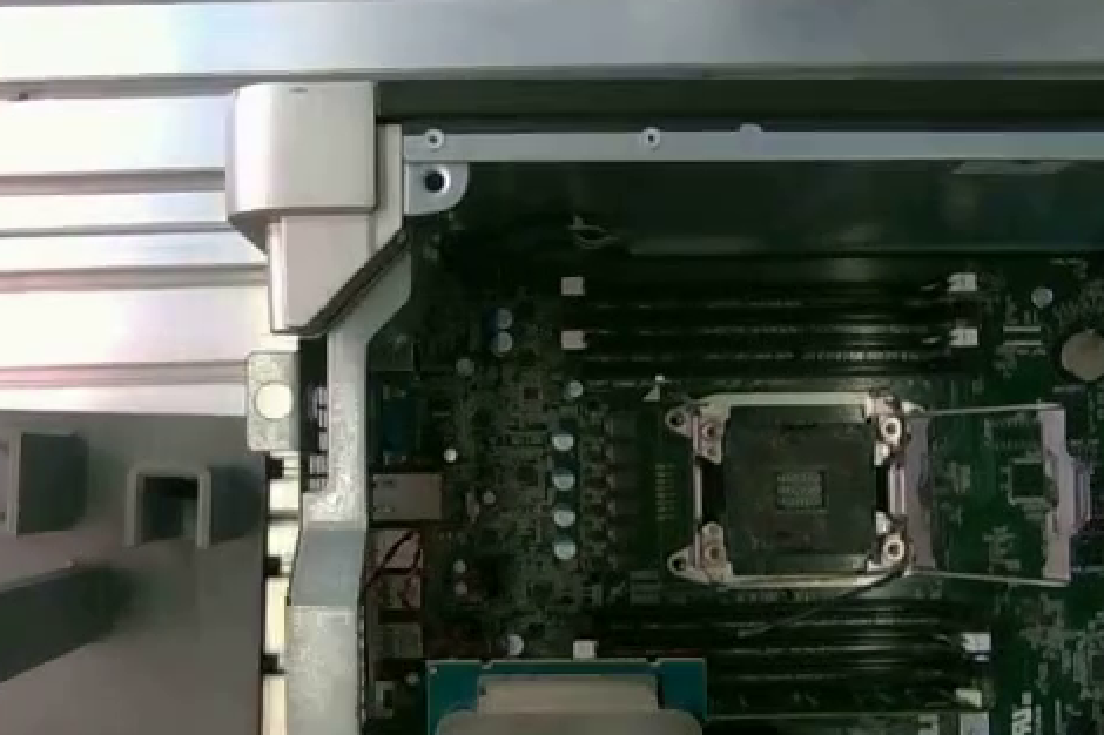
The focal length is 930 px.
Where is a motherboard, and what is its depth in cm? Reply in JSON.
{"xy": [851, 482], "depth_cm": 36.2}
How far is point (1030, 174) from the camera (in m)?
0.26
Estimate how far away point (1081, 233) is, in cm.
33.6
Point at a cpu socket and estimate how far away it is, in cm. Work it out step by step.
Pixel: (799, 477)
Opposite edges: (695, 492), (904, 488)
Span in pixels = √((904 − 695)² + (492 − 488)²) = 209 px
Real span ≈ 8.0 cm
Depth = focal length × real span ÷ span in pixels = 930 × 8.0 ÷ 209 = 35.6 cm
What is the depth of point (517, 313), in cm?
36.6
